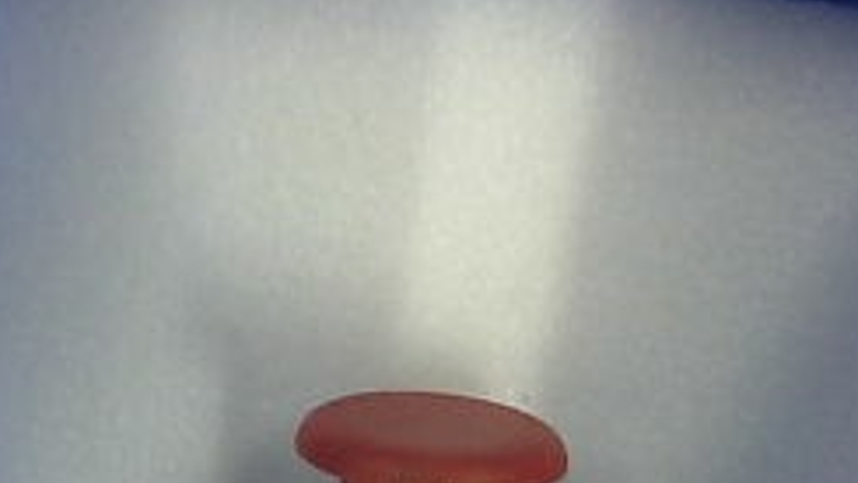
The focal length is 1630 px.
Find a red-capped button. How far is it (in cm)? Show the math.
Pixel: (421, 456)
Edges: (309, 460), (565, 460)
Size in pixels = 565 - 309 = 256 px
Real size ~ 3.6 cm
Depth = focal length * real size / size in pixels = 1630 * 3.6 / 256 = 22.9 cm
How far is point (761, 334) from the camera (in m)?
0.250
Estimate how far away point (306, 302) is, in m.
0.252
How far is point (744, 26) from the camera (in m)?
0.245
